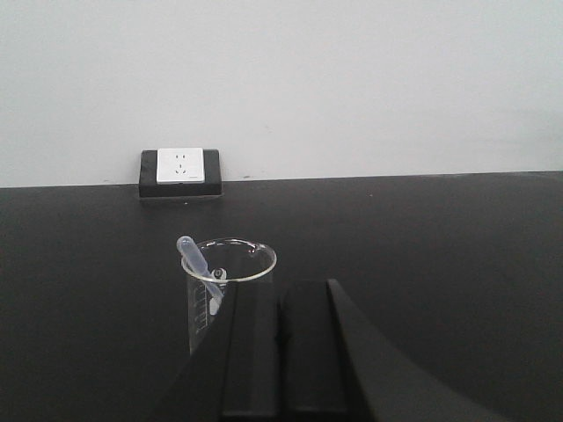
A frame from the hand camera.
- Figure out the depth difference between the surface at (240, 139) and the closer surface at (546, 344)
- 18.2 in
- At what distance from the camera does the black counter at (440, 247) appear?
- 24.0 in
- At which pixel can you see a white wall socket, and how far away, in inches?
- (180, 166), 32.2 in
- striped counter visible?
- no
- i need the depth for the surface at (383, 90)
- 35.1 in
